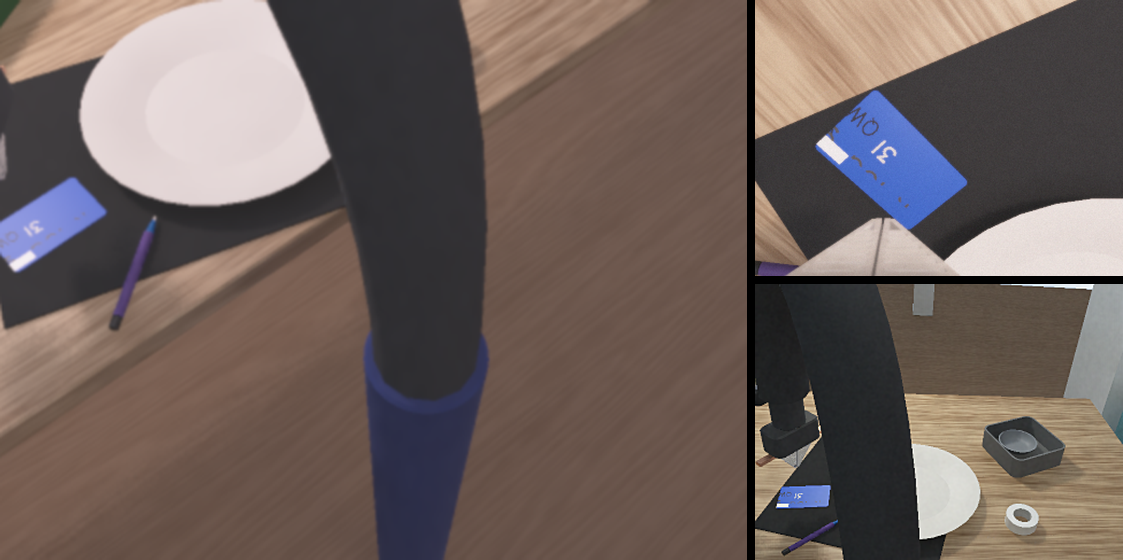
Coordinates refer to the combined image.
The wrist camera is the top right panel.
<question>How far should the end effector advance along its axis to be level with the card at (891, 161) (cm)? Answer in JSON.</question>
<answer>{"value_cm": 6}</answer>
